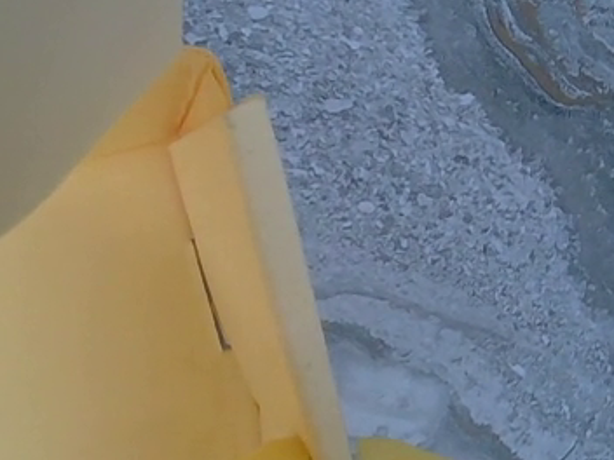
Would pixel (x=609, y=61) be farther from the viewpoint than the paper box at (x=278, y=269)? True or false?
True
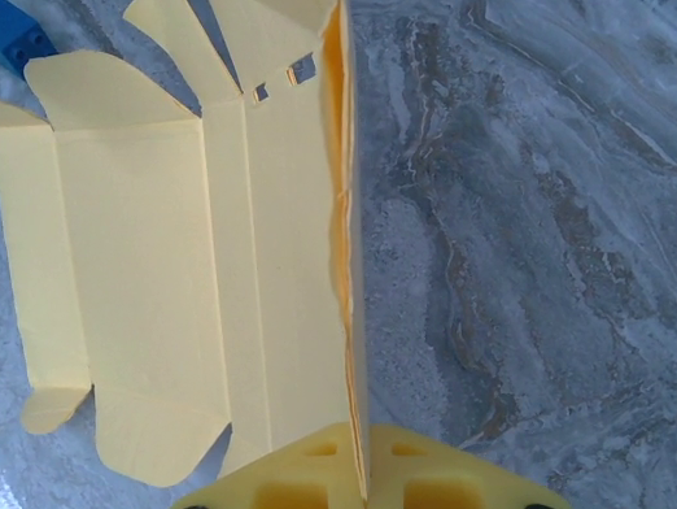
Would the blue cube at (x=3, y=26) be farther from the viewpoint than the paper box at (x=152, y=283)? True or false?
True
